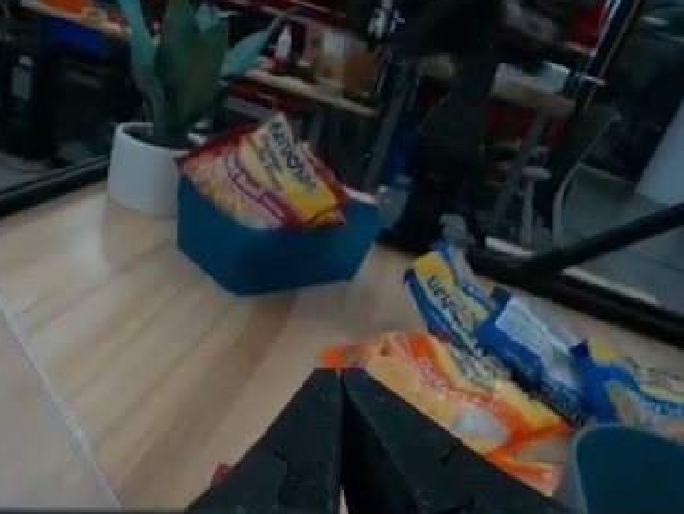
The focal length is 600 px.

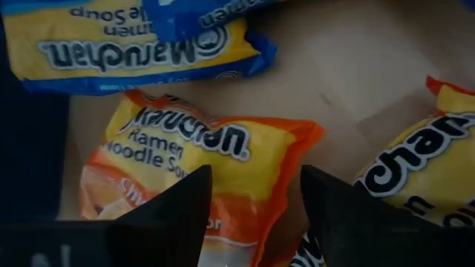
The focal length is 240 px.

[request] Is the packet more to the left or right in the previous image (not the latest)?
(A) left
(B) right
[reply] (B) right
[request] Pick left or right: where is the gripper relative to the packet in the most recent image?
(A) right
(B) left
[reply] (A) right
